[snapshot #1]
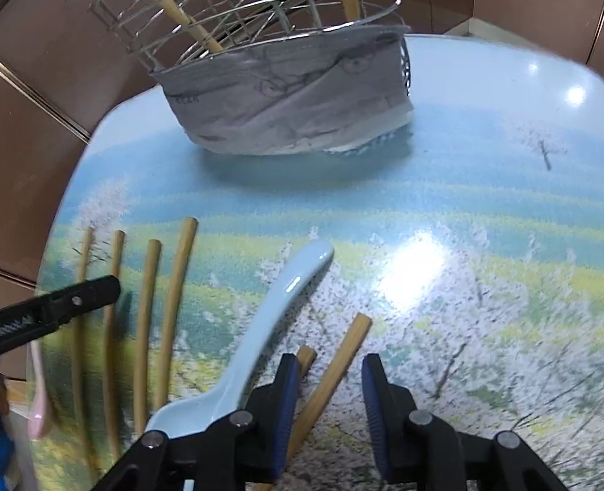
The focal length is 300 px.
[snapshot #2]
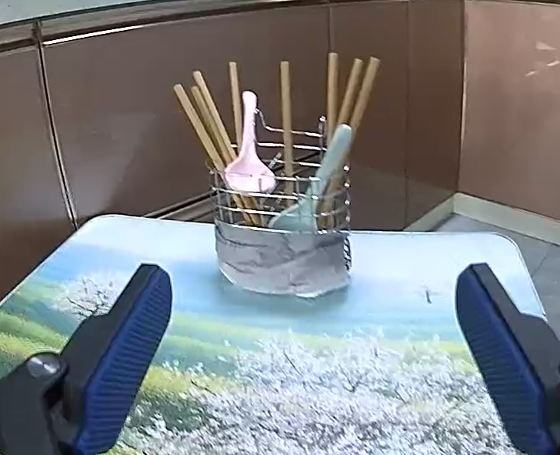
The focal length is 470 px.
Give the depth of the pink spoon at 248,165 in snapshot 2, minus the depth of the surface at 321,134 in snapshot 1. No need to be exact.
343 millimeters.

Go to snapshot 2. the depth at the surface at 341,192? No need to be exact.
471 millimeters.

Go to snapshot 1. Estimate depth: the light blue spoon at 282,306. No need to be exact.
139 millimeters.

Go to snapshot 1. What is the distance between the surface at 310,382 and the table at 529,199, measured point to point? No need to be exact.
150 millimeters.

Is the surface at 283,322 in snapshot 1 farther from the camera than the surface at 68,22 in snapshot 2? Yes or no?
No.

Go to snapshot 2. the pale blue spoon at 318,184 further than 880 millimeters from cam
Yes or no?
No.

